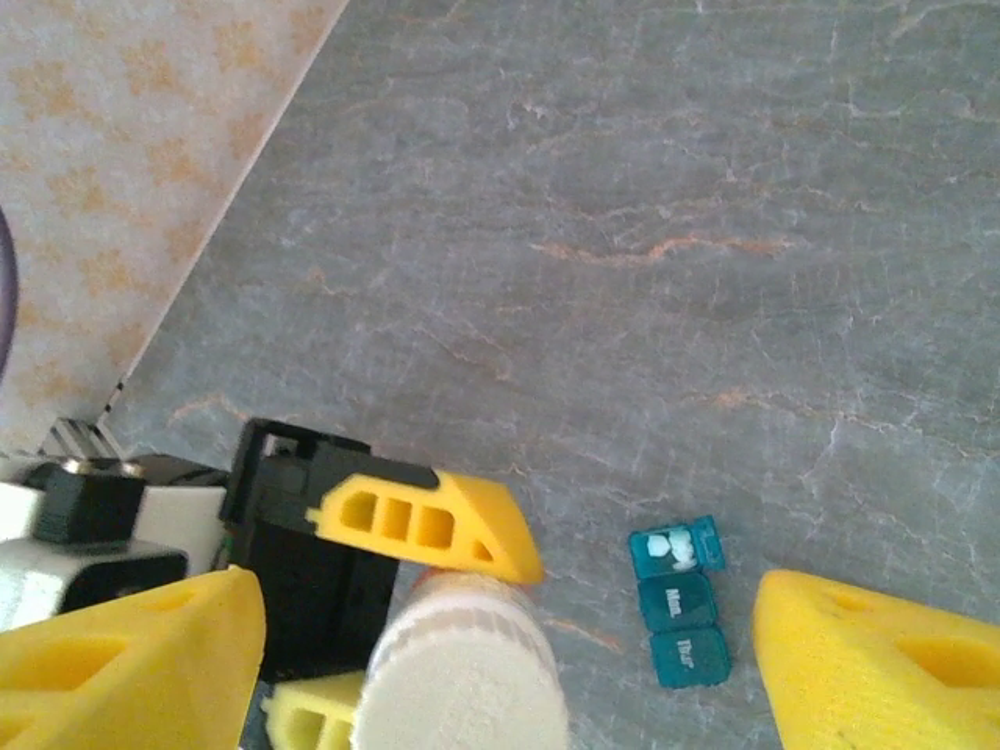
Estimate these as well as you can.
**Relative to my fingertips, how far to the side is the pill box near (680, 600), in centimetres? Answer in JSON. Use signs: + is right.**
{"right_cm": 9.8}

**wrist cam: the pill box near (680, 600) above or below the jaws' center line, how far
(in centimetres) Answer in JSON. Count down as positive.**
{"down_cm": 19.5}

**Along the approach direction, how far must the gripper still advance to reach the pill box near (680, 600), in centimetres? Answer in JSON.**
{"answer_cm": 18.3}

